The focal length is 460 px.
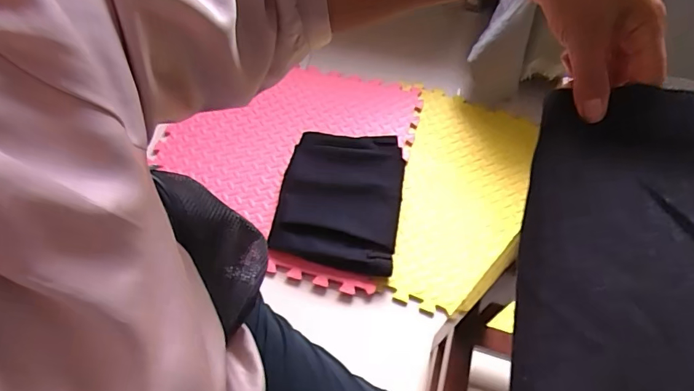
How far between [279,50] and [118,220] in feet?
0.713

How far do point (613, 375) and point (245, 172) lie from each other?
101.8 centimetres

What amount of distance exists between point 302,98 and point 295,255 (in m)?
0.495

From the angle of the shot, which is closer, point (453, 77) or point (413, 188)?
point (413, 188)

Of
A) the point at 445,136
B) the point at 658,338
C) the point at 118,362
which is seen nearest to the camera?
the point at 118,362

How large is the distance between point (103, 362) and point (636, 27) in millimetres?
367

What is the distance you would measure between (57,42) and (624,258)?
11.70 inches

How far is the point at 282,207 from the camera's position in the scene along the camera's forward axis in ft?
3.547

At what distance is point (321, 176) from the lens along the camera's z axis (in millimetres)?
1100

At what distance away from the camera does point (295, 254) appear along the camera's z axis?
1.019 meters

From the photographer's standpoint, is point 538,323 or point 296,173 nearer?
point 538,323

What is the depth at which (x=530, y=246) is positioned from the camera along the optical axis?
0.910 feet

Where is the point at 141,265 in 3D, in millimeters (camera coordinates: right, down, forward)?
(-101, 34, 226)

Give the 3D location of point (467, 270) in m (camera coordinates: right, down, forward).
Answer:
(0.263, 0.162, 1.013)

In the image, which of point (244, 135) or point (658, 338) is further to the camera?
point (244, 135)

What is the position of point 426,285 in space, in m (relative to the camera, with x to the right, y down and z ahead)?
(0.173, 0.194, 1.001)

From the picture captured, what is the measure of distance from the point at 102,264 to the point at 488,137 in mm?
1165

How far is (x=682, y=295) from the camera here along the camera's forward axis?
0.252 metres

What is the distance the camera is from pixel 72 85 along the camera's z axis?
190 mm

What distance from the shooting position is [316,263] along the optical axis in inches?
39.95

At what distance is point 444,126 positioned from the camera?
1259 millimetres

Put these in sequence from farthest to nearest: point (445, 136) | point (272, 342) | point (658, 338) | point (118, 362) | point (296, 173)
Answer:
1. point (445, 136)
2. point (296, 173)
3. point (272, 342)
4. point (658, 338)
5. point (118, 362)

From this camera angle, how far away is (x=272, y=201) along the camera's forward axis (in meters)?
1.123
